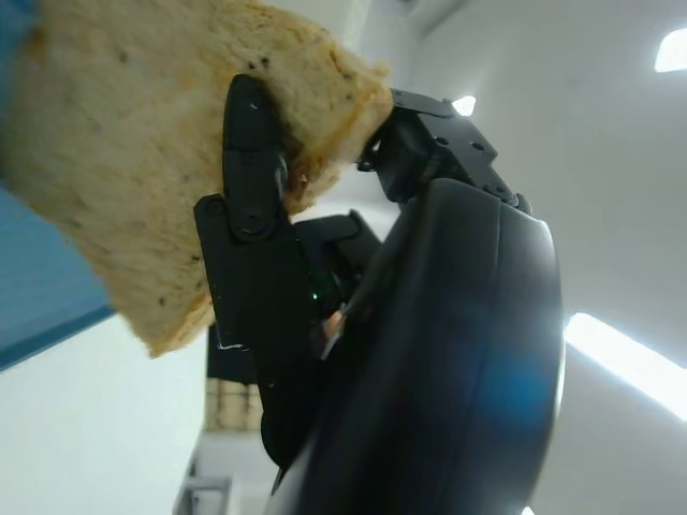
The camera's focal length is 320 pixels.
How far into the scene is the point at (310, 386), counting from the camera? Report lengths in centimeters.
~7 cm.
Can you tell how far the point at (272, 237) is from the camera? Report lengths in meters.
~0.08 m.
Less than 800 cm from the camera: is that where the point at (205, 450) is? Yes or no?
Yes.
